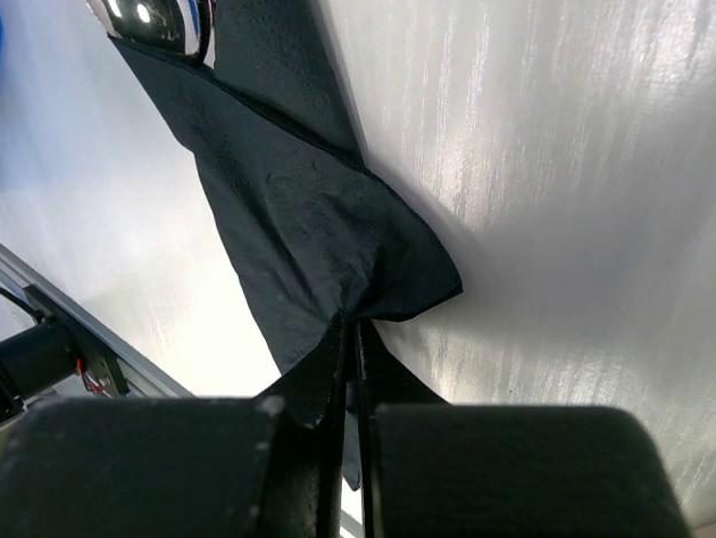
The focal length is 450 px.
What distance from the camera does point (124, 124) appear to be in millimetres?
209

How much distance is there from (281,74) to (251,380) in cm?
16.7

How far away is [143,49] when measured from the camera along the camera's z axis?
151 millimetres

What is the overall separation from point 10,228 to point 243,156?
447 millimetres

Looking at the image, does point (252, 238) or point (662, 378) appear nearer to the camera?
point (662, 378)

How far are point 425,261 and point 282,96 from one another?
6.4cm

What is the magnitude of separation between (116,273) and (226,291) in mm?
139

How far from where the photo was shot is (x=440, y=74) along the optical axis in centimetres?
10.3

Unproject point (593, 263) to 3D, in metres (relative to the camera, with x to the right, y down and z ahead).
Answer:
(0.053, -0.001, 0.099)

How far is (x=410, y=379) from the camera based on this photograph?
3.59 inches

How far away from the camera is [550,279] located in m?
0.11

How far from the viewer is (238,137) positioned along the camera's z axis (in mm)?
148

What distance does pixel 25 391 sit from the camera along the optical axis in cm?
41.5

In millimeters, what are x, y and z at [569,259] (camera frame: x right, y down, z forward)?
(49, -2, 102)

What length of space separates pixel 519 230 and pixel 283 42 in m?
0.08

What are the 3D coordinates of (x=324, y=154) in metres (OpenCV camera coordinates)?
(-0.010, -0.033, 0.130)

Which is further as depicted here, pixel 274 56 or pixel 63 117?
pixel 63 117

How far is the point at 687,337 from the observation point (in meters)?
0.09

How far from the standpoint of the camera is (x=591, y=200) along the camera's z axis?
94 mm

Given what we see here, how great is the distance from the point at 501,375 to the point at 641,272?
51 mm

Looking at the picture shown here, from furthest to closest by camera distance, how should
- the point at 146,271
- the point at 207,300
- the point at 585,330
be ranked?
the point at 146,271 > the point at 207,300 > the point at 585,330

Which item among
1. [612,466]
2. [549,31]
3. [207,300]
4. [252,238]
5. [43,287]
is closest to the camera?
[612,466]

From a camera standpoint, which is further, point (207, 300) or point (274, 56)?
point (207, 300)
